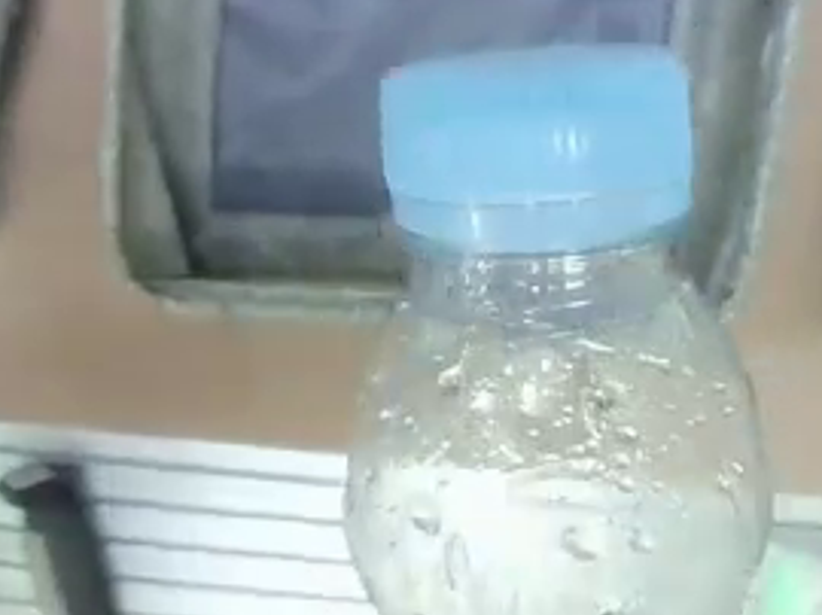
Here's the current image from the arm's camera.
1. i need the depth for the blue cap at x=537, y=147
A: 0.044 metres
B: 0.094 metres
B
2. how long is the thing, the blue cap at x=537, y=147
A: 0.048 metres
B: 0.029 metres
B
